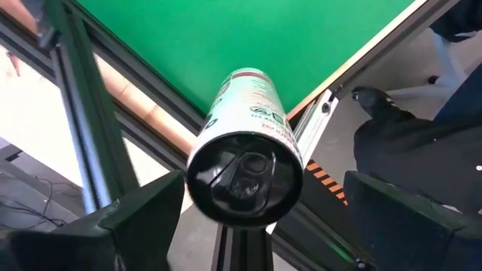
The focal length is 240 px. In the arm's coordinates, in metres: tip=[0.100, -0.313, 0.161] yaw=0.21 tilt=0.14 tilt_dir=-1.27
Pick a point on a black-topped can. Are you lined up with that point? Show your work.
Black-topped can: pixel (245, 154)
Going straight down, the gripper lands at: (263, 166)
Offset right in the picture ≈ -0.009 m
Offset up in the picture ≈ 0.006 m
Picture right, in the arm's axes = (cos(yaw), sin(yaw)) = (cos(0.21), sin(0.21)) = (0.978, 0.208)
Picture up, in the arm's axes = (-sin(yaw), cos(yaw)) = (-0.208, 0.978)
Move = offset right · picture right + offset up · picture up = -0.009 · (0.978, 0.208) + 0.006 · (-0.208, 0.978) = (-0.010, 0.004) m
Target = tip + move = (0.100, -0.313) + (-0.010, 0.004) = (0.090, -0.309) m
Distance to move = √((-0.010)² + 0.004²) = 0.011 m
Lined up (within 0.02 m)? 0.011 < 0.02, so yes
